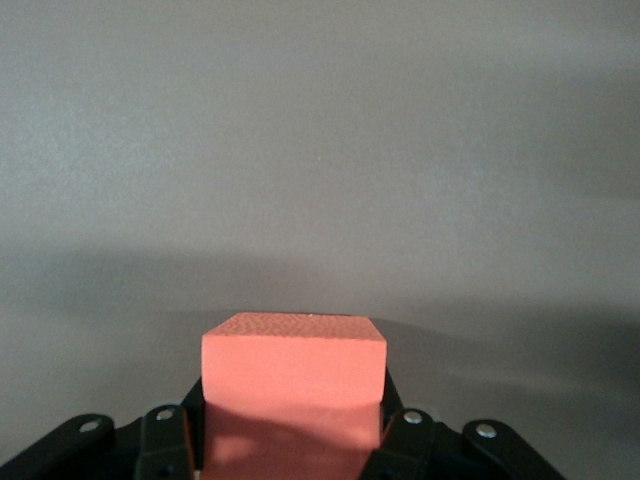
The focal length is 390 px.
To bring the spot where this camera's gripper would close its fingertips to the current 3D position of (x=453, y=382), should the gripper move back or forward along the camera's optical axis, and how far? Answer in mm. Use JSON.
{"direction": "forward", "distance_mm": 26}

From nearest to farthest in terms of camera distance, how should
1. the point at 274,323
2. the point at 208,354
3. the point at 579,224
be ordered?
the point at 208,354
the point at 274,323
the point at 579,224

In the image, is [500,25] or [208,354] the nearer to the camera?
[208,354]

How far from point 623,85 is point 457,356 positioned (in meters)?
0.153

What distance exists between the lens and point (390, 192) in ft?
0.622

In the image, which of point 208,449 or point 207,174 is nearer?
point 208,449

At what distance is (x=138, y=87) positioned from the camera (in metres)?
0.193

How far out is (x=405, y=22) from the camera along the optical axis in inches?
7.42

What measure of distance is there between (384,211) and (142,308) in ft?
0.429

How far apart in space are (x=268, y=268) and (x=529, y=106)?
15.0 cm

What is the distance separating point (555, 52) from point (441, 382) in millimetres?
170

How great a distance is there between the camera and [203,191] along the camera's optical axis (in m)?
0.193

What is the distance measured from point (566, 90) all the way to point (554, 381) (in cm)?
14.2

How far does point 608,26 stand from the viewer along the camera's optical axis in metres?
0.185

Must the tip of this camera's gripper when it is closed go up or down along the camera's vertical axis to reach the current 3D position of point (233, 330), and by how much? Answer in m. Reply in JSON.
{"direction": "up", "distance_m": 0.033}

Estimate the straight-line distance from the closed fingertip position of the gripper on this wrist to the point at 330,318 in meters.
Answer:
0.034

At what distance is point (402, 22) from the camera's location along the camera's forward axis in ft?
0.618

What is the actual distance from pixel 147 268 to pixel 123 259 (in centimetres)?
1.3

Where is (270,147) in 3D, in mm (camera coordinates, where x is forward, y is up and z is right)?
(191, 48, -26)

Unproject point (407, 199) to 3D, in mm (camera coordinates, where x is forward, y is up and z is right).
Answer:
(189, 22, 41)

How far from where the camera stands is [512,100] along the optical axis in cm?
18.7

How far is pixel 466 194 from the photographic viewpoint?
0.618 feet

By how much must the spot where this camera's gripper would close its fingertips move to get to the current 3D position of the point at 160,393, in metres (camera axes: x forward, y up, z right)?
(0.031, -0.014, -0.072)

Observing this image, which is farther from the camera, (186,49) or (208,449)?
(186,49)

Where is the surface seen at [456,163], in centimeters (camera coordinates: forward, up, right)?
(18.8, 3.9, 6.5)

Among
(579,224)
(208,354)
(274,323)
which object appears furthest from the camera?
(579,224)

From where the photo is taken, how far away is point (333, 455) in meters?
0.124
